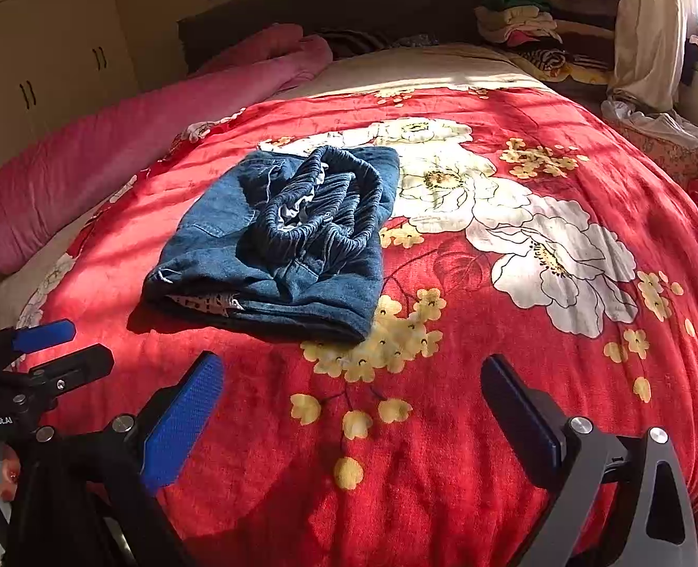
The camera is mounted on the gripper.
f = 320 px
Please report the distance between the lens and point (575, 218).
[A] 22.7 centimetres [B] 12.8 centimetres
A
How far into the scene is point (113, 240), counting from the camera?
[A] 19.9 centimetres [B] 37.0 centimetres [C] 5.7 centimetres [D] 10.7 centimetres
B
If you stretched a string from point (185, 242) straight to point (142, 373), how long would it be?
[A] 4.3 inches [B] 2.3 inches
A
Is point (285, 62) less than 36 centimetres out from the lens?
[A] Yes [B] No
B
